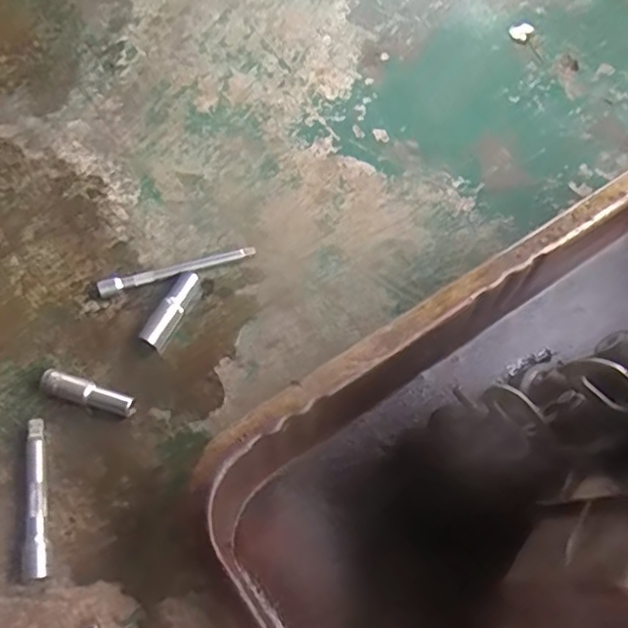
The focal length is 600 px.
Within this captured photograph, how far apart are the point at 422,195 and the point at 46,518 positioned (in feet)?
1.526

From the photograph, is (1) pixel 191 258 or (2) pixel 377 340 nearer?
(2) pixel 377 340

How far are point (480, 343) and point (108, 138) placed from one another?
449 mm

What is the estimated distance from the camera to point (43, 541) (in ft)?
1.513

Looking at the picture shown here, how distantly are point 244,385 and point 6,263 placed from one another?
0.859ft

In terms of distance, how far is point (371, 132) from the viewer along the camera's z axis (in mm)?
677

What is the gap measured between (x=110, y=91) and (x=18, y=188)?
157mm

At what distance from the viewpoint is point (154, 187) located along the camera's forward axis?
24.78 inches

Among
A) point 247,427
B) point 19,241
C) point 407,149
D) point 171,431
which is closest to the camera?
point 247,427

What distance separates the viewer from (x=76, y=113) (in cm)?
66.5

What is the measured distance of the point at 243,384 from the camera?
21.43 inches

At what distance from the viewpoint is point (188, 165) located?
0.647m

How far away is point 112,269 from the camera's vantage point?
0.586 metres

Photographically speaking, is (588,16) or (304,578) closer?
(304,578)

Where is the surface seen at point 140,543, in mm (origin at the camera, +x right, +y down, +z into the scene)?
(-138, 182, 479)

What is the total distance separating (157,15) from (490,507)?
0.673 meters

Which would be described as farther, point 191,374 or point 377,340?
point 191,374

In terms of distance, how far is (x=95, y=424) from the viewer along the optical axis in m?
0.519

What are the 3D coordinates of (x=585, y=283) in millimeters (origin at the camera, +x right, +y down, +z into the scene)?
(270, -31, 600)

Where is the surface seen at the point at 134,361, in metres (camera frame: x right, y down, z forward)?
(-0.163, 0.043, 0.548)

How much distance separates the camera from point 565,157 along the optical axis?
67.2 cm

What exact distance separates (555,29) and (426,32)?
0.164 meters

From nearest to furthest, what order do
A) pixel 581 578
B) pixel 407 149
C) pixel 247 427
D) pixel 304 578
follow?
pixel 581 578 < pixel 247 427 < pixel 304 578 < pixel 407 149
